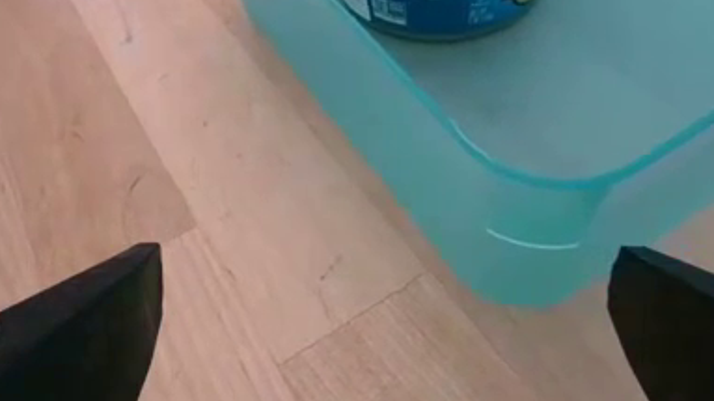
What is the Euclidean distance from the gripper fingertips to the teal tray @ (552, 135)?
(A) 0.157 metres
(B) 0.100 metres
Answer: B
